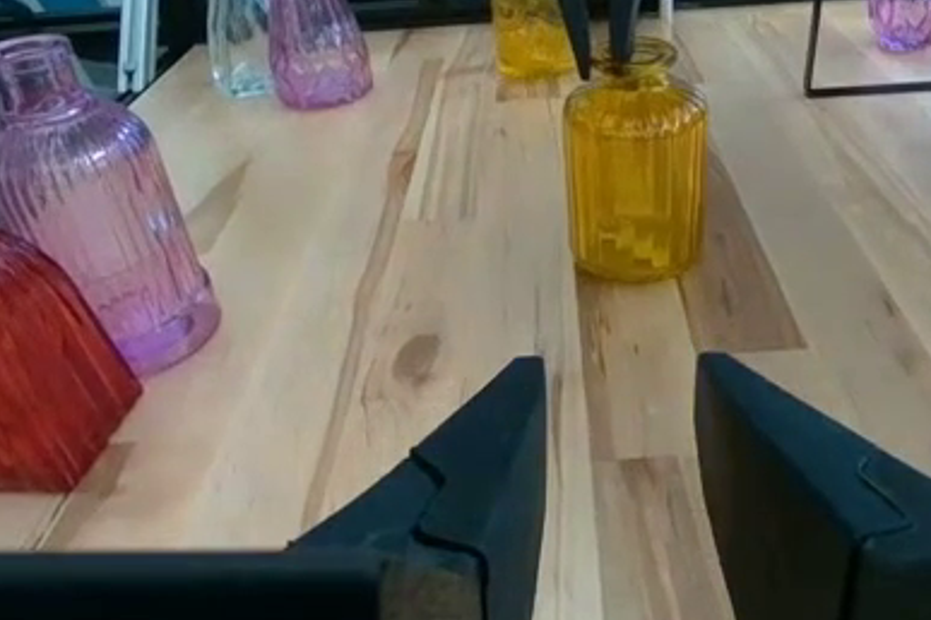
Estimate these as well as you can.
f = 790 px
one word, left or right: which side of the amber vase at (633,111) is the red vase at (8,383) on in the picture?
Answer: left
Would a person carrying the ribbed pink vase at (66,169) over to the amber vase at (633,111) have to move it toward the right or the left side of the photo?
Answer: right
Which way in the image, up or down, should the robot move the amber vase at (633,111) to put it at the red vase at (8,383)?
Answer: down
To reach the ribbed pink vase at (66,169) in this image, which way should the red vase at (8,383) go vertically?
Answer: up
